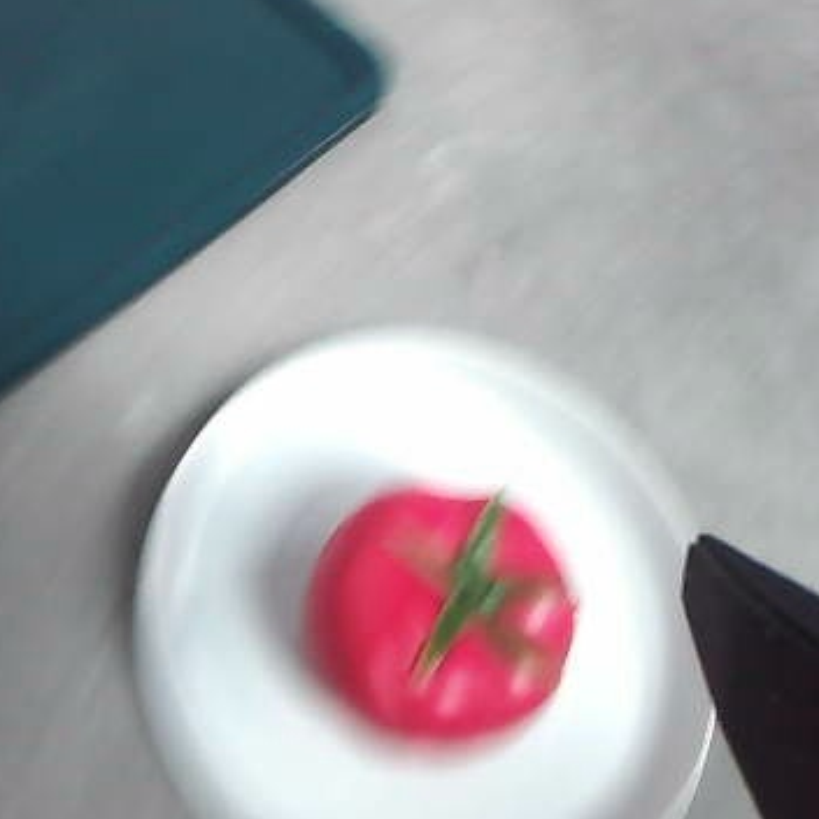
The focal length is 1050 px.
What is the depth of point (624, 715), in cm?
34.4
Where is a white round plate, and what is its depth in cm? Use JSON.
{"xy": [298, 792], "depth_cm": 31.5}
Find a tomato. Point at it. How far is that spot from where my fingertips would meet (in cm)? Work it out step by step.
Where the fingertips would meet: pixel (307, 571), depth ≈ 12.3 cm
Tomato: pixel (438, 601), depth ≈ 28.3 cm
Ahead = object depth - fingertip depth = 28.3 - 12.3 = 16.0 cm
Right of the fingertips ≈ 3.6 cm
Down from the fingertips ≈ 4.6 cm
Straight-line distance = sqrt(ahead^2 + right^2 + down^2) = sqrt(16.0^2 + 3.6^2 + 4.6^2) = 17.0 cm
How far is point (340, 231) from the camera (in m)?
0.417
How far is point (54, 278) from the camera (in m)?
0.379
